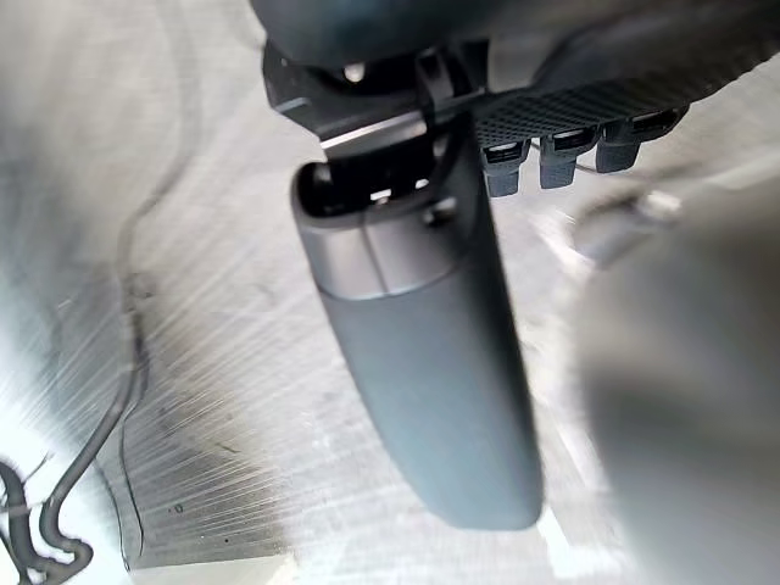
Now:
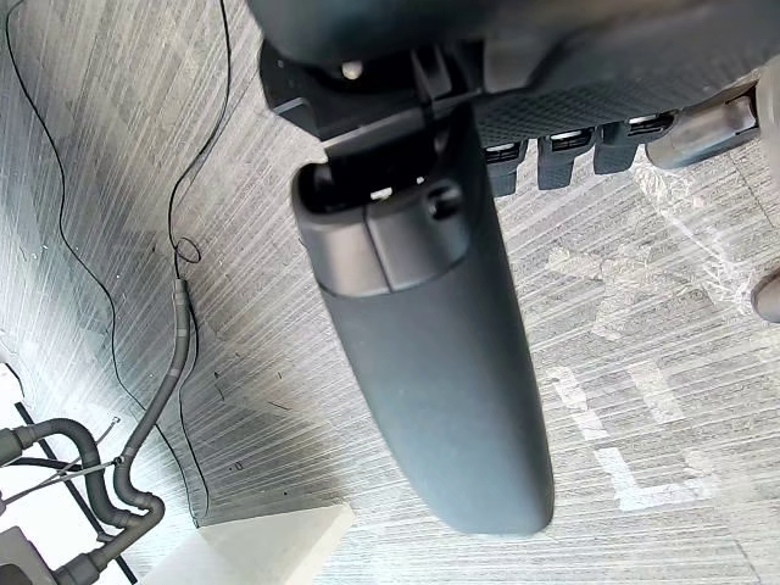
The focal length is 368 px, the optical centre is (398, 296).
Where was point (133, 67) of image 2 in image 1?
[95, 103]
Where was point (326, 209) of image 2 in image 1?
on the gripper
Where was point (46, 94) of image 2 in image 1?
[4, 116]
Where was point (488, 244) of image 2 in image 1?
on the gripper
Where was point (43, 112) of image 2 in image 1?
out of view
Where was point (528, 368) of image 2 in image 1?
on the gripper
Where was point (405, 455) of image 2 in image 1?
on the gripper
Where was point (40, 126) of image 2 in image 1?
out of view
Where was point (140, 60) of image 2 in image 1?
[103, 97]
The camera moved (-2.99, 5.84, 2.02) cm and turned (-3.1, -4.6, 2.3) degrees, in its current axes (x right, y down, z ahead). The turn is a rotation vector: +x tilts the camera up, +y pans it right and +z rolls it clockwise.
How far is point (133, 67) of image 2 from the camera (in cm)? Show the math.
In image 1: (95, 103)
Lens distortion: small
Corrected for the turn = (95, 103) rotated by (3.1, 4.6, -2.3) degrees = (127, 101)
Shift in y = 101 - 67 = 34 px
Pixels from centre = 101 - 296 = -195 px
Depth = (focal length * move down - pixels from centre * move ahead) / shift = (368 * 5.84 - (-195) * 2.02) / 34 = (2149.12 - (-393.9)) / 34 = 2543.02 / 34 = 74.8 cm
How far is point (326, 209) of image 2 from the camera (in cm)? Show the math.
In image 1: it moves with the camera, so can't triangulate
Estimated depth ≈ 5.3 cm
